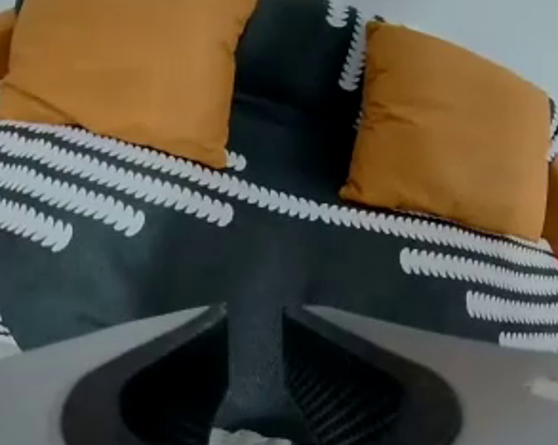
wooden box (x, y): no wooden box in this image
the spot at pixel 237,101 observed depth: 60 cm
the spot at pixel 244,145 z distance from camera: 56 cm
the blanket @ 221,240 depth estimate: 42 cm
